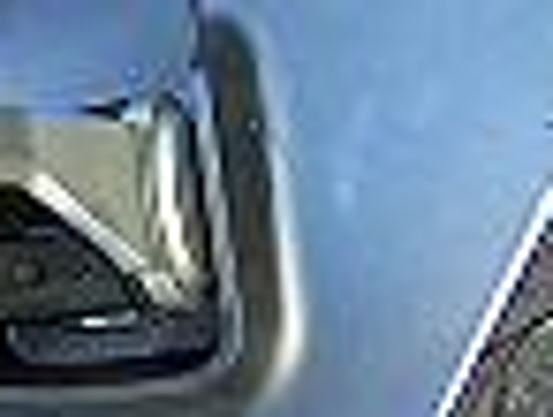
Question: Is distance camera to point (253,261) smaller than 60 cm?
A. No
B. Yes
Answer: B

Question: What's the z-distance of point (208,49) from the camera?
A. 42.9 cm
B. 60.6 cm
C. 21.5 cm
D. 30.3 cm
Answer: A

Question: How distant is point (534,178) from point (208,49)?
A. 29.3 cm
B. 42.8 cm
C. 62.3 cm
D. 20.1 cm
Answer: D

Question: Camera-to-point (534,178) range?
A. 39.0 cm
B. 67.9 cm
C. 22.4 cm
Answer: A

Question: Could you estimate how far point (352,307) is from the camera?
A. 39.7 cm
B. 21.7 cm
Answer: A

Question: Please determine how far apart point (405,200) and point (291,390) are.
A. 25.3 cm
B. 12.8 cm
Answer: B

